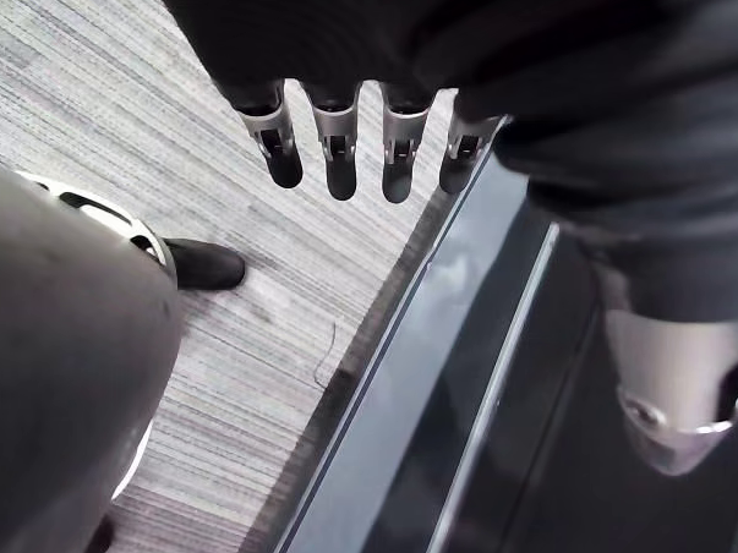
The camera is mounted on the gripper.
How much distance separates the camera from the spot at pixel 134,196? 519 mm
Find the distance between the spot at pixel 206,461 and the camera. 533 mm
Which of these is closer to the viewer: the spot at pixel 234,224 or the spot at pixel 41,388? the spot at pixel 41,388
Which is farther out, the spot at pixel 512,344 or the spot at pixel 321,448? the spot at pixel 512,344
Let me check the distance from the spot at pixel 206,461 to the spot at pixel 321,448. 186 mm
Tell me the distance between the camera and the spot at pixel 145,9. 532 mm
